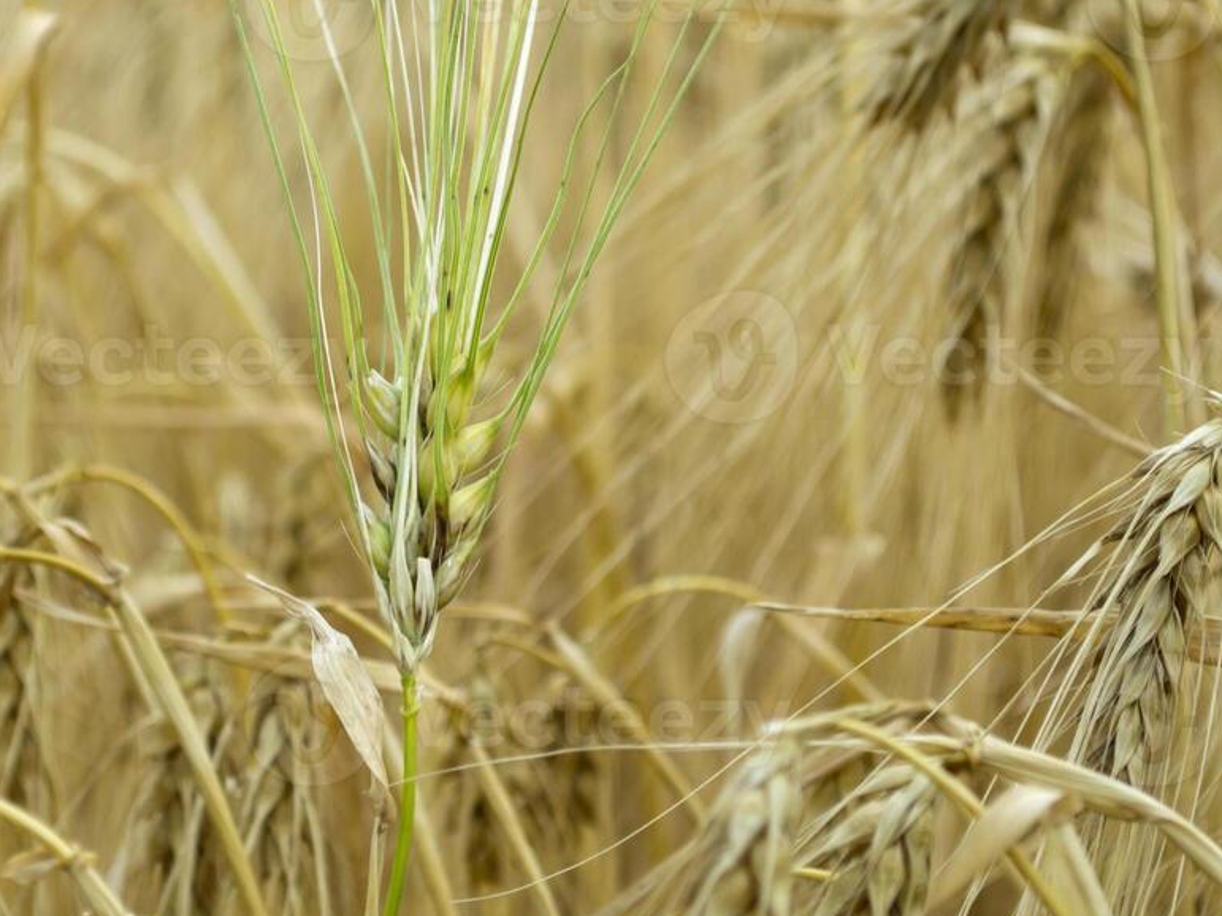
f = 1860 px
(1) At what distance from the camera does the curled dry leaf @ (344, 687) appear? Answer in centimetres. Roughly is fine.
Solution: 29 cm
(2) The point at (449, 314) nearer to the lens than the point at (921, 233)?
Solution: yes
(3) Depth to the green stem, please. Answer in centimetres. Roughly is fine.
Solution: 29 cm
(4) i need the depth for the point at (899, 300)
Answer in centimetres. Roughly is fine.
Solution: 48 cm
